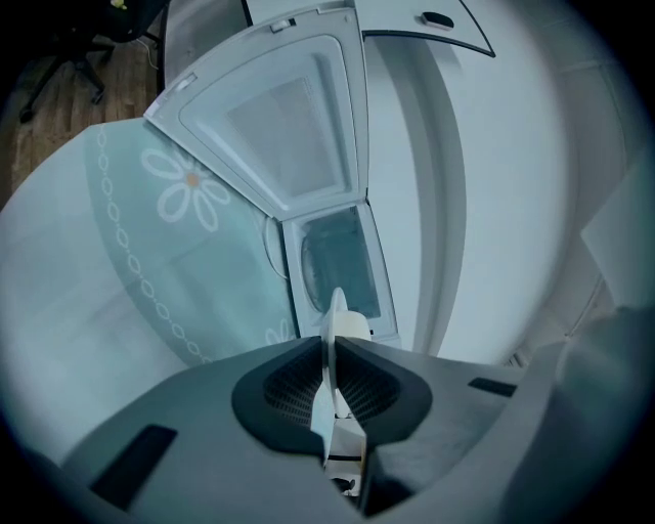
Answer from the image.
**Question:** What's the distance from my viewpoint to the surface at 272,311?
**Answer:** Maybe 12.5 in.

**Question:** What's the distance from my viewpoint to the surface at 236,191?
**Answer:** Maybe 10.5 in.

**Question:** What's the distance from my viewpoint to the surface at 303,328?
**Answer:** Maybe 14.8 in.

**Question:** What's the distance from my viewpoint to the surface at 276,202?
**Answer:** Maybe 12.8 in.

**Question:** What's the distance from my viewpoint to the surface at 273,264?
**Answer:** Maybe 14.2 in.

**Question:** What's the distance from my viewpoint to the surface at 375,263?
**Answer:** Maybe 13.8 in.

